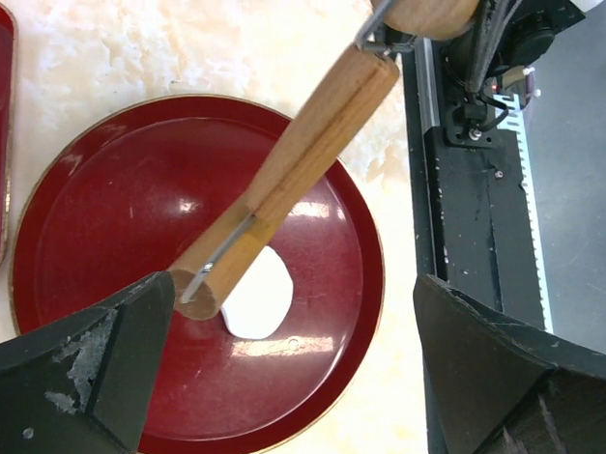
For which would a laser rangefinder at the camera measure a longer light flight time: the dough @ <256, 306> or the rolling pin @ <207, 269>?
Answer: the dough
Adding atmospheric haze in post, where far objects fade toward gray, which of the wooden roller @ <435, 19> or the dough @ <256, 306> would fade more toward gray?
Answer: the dough
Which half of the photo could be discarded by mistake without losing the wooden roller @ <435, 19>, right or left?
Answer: left
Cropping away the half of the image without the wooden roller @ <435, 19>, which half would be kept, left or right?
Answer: right
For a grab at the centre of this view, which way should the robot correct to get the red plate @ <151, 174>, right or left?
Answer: left
